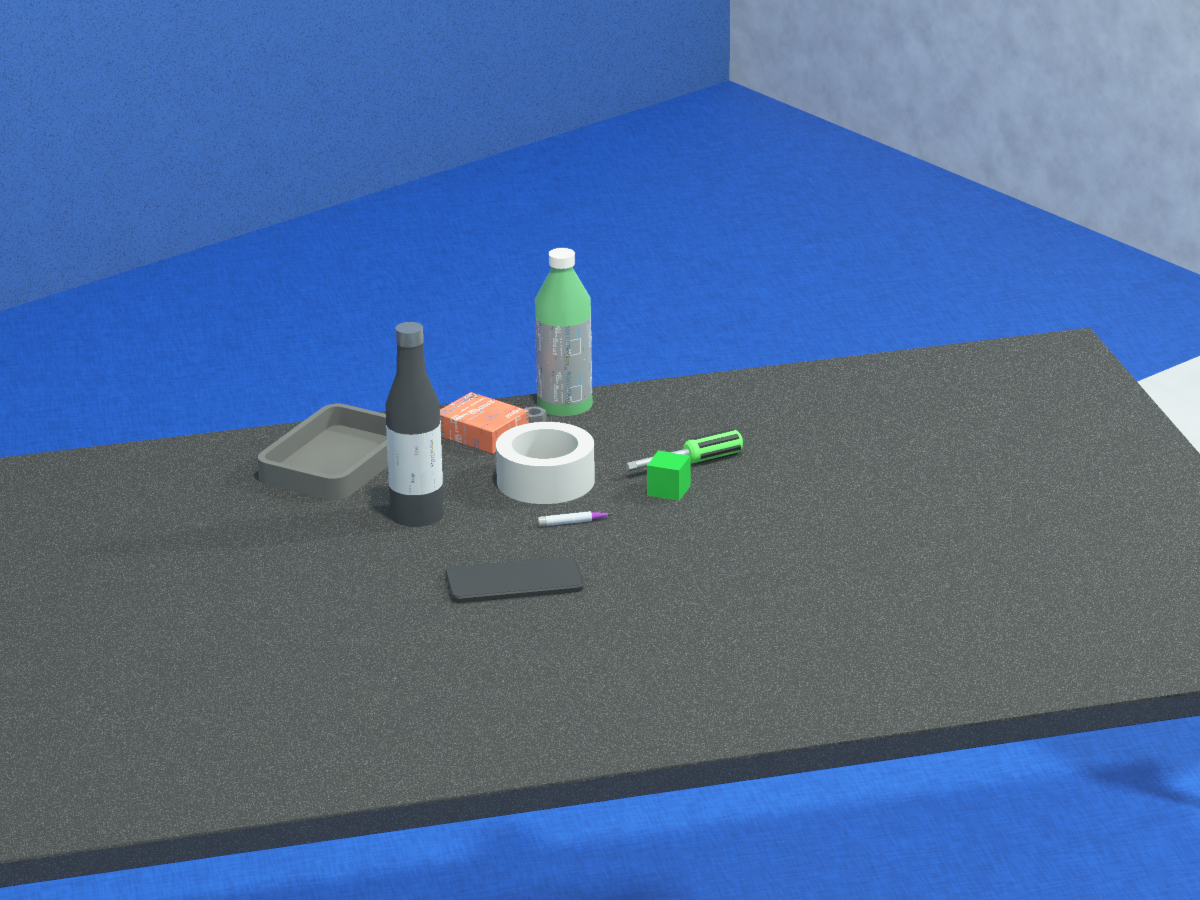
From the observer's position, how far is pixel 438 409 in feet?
13.123

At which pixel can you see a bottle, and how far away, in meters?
(413, 436), 3.990 meters

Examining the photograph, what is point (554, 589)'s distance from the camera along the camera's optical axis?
389.5cm

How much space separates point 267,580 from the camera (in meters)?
3.936

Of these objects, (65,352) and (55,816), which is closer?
(55,816)

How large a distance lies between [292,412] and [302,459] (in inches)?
81.33

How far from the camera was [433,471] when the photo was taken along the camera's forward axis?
4020mm

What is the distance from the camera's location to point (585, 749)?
3.615m

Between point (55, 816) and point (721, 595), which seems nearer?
point (55, 816)

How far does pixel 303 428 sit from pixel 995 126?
10.111 ft

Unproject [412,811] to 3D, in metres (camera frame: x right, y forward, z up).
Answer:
(-0.183, 3.535, -0.352)

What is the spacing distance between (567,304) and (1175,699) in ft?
3.021

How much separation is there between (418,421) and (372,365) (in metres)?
2.434

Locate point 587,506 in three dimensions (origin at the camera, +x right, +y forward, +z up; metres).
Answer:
(-0.014, 4.079, -0.064)

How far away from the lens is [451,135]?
23.567 ft

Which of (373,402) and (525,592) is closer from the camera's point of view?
(525,592)

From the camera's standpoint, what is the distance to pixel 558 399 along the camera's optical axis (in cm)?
427.5

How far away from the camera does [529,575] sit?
3920 mm

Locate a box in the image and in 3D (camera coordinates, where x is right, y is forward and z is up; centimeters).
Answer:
(479, 421), at (-14.0, 420.9, 3.3)
